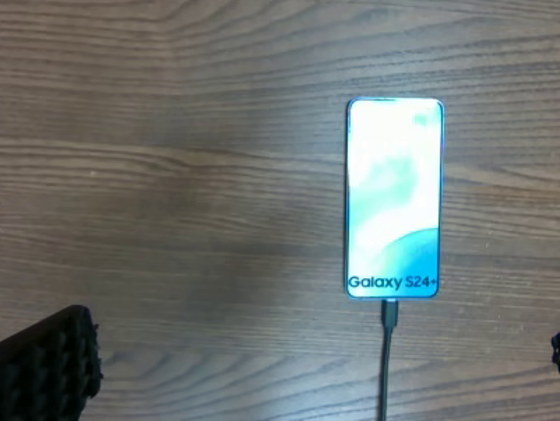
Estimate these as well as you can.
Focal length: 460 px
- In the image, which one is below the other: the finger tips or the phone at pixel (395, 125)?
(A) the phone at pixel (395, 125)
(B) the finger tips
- (B) the finger tips
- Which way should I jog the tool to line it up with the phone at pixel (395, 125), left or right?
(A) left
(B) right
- (B) right
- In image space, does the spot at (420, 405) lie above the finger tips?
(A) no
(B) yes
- (A) no
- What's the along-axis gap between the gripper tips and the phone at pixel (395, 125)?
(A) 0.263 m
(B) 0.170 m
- (A) 0.263 m
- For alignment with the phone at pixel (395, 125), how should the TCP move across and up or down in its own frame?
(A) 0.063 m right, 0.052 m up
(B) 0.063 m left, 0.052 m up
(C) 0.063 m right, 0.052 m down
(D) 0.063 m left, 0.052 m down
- (C) 0.063 m right, 0.052 m down
